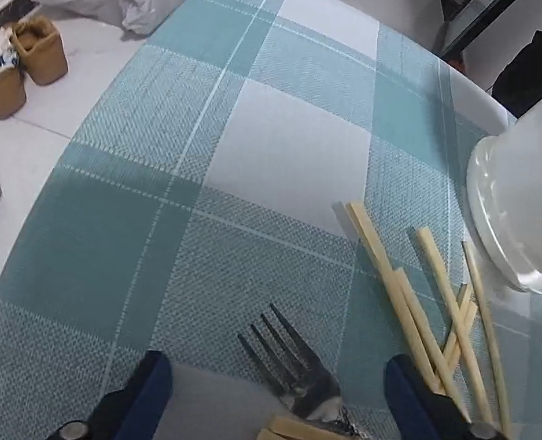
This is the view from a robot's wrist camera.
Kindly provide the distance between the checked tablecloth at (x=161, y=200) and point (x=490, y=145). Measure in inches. approximately 7.7 in
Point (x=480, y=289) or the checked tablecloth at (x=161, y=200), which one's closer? the checked tablecloth at (x=161, y=200)
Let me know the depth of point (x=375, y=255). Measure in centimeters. approximately 15.4 cm
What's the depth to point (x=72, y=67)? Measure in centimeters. approximately 63.8 cm
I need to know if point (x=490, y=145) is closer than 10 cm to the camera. no
